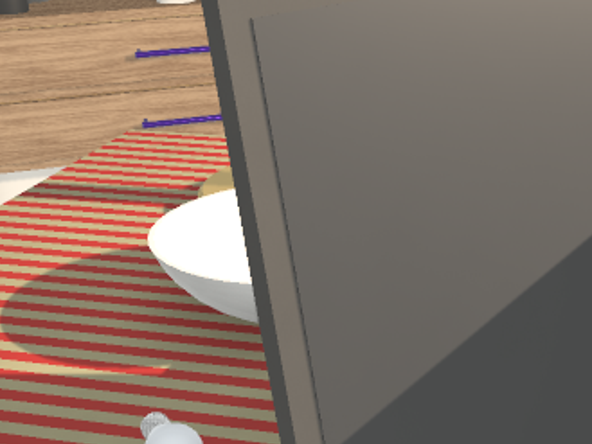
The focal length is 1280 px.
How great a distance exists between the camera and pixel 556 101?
0.401 meters

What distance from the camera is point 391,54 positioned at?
0.362 metres

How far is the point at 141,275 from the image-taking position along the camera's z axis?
721mm

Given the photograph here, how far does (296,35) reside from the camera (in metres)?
0.343

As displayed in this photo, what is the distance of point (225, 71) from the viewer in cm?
33.5

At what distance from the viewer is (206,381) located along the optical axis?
59.5cm

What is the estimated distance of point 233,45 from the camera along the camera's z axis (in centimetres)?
33.3
